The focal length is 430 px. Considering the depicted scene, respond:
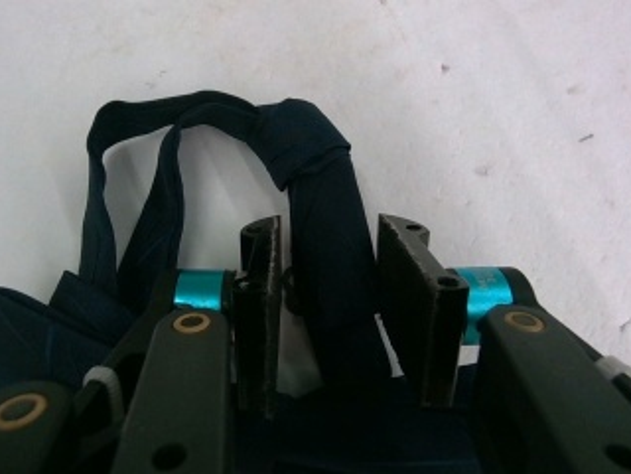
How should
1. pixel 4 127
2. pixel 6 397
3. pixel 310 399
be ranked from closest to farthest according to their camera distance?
pixel 6 397, pixel 310 399, pixel 4 127

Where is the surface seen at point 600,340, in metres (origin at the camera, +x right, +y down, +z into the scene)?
(0.075, 0.027, 0.119)

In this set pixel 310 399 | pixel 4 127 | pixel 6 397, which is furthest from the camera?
pixel 4 127

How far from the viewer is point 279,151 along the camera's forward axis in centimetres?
9.5

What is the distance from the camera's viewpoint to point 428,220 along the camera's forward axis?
12.0cm

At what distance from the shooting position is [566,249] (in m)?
0.122

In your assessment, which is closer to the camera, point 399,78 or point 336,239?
point 336,239

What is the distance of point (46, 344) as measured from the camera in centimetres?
8.1

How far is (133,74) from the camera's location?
11.9 cm

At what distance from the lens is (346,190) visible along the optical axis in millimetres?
93

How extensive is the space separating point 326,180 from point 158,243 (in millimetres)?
39

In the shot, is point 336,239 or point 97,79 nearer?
point 336,239

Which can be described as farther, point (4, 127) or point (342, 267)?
point (4, 127)

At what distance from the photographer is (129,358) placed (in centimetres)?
6.3

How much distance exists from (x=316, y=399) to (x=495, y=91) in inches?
3.98

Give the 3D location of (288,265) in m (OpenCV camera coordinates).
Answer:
(-0.006, 0.007, 0.100)

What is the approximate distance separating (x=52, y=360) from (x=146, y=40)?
3.59 inches

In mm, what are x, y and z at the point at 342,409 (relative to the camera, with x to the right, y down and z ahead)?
(5, 34, 85)

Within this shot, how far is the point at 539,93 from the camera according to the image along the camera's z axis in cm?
13.0

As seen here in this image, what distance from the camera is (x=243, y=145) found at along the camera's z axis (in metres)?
0.118

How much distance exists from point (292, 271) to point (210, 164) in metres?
0.041

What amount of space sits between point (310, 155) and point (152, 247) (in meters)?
0.040

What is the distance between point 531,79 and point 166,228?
113 mm
